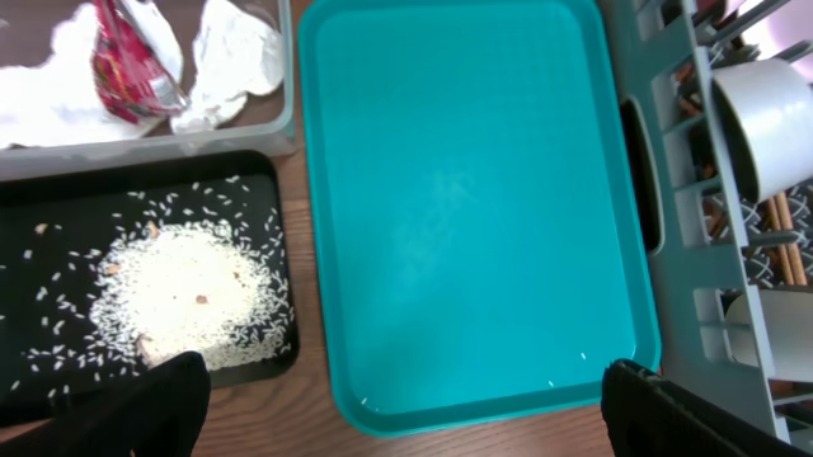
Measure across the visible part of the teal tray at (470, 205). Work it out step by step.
True span ~ 30.4 cm
Opposite edges: (313, 222), (630, 185)
Apparent span = sqrt((630 - 313)**2 + (222 - 185)**2) = 319 px
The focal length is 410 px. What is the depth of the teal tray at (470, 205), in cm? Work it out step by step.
Distance from the camera = focal length * true span / apparent span = 410 * 30.4 / 319 = 39.1 cm
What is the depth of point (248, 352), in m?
0.360
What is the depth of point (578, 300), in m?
0.393
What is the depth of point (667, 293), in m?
0.378
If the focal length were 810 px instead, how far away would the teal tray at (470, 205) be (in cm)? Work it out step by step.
Distance from the camera = focal length * true span / apparent span = 810 * 30.4 / 319 = 77.2 cm
